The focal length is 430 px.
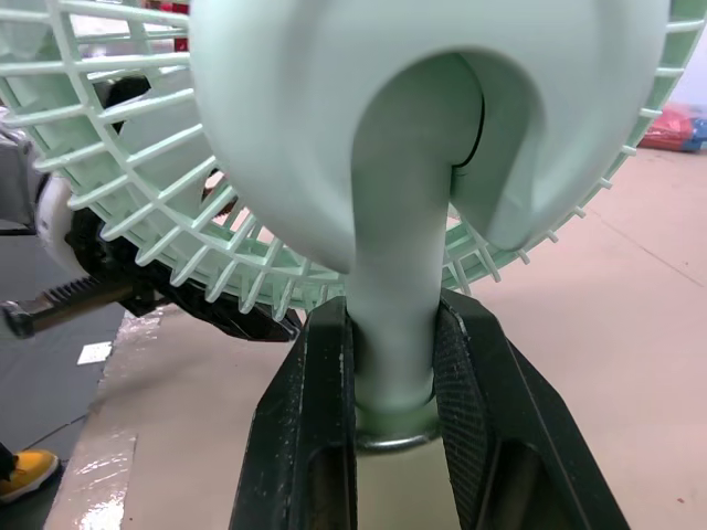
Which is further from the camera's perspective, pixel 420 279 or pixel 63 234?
pixel 63 234

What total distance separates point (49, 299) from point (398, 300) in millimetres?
146

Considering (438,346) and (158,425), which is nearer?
(438,346)

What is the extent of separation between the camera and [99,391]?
23.2 cm

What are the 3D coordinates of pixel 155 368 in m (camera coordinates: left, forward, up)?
(0.114, 0.245, -0.057)

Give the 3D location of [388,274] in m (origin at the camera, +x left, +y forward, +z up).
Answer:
(-0.005, 0.072, -0.001)

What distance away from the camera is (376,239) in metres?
0.068

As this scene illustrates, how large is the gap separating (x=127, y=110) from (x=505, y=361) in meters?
0.074

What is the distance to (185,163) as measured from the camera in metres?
0.085

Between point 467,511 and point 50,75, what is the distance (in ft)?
0.312

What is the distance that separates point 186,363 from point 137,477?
0.069m

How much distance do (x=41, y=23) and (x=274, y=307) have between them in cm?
6.7

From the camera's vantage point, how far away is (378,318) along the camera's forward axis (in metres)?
0.079

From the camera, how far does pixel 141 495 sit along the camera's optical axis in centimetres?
18.4

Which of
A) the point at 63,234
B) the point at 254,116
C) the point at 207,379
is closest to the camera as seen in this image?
the point at 254,116

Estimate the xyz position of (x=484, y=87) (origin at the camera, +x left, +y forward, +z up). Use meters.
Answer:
(-0.017, 0.057, 0.024)

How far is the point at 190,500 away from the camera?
0.181 metres

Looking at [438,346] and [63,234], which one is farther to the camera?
[63,234]

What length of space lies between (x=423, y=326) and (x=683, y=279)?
0.998ft

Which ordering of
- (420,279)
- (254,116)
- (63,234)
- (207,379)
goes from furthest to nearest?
1. (207,379)
2. (63,234)
3. (420,279)
4. (254,116)

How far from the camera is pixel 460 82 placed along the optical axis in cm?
5.6

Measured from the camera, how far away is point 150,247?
0.281 ft

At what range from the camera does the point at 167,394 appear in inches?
9.03
